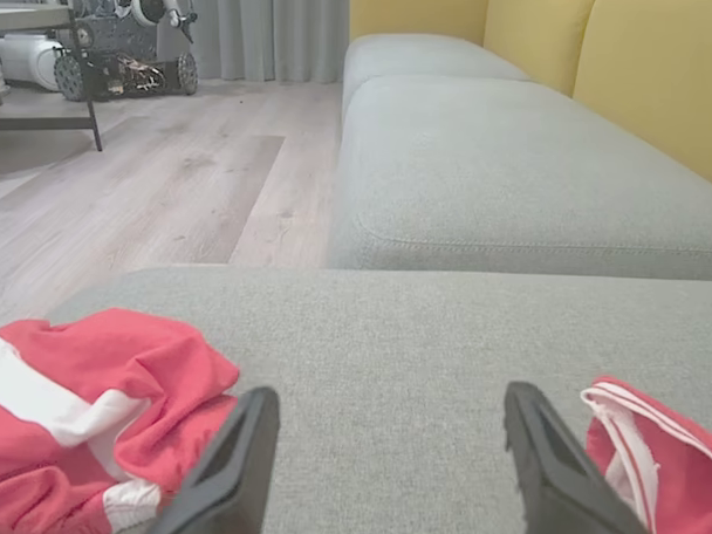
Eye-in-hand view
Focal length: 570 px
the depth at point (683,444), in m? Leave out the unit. 0.21
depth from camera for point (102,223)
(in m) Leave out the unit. 1.57
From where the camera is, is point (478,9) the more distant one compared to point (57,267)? yep
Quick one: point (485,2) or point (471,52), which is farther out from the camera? point (485,2)
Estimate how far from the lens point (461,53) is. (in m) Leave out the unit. 2.12
